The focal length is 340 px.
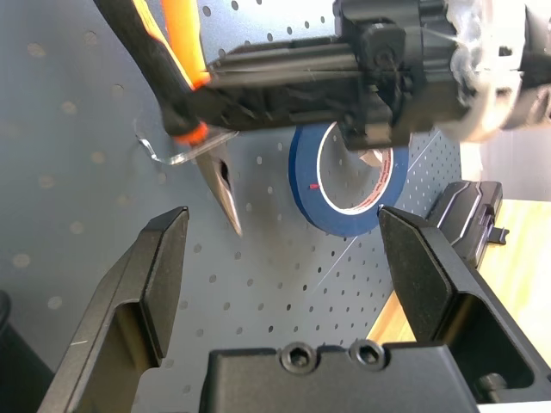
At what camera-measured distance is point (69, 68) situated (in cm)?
15.8

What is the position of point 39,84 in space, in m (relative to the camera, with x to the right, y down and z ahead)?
(-0.105, -0.055, 0.150)

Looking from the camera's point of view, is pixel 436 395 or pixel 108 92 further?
pixel 108 92

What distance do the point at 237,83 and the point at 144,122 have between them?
75mm

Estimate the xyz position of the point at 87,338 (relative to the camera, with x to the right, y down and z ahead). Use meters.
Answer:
(-0.038, 0.026, 0.068)

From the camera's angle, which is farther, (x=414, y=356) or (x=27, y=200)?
(x=27, y=200)

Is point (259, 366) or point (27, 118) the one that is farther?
point (27, 118)

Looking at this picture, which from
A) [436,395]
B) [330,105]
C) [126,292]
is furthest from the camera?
[330,105]

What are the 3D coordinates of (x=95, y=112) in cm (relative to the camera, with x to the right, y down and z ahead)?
(-8.9, -4.8, 16.8)

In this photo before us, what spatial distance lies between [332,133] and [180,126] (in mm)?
206

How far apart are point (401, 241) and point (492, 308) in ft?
0.128

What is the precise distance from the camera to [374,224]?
1.093ft

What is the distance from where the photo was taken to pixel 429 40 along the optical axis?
0.129 m

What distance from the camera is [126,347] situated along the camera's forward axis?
0.259 ft

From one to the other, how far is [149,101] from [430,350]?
18.2cm

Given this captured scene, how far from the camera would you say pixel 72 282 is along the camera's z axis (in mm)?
164

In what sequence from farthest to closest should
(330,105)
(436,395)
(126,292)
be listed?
(330,105) → (126,292) → (436,395)

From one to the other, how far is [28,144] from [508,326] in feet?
0.600

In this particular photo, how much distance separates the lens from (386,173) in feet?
1.104

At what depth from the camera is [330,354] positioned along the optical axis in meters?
0.062

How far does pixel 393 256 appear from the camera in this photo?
0.392 feet

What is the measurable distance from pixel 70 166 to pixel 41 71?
0.043m

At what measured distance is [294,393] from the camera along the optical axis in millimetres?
55
